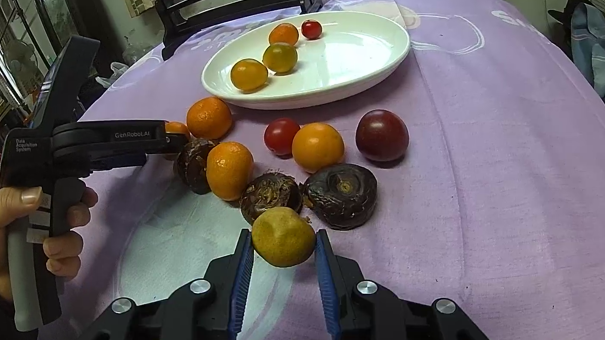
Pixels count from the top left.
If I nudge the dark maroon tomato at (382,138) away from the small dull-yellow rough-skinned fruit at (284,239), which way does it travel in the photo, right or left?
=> Right
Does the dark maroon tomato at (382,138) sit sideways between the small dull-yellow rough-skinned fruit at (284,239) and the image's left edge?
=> No
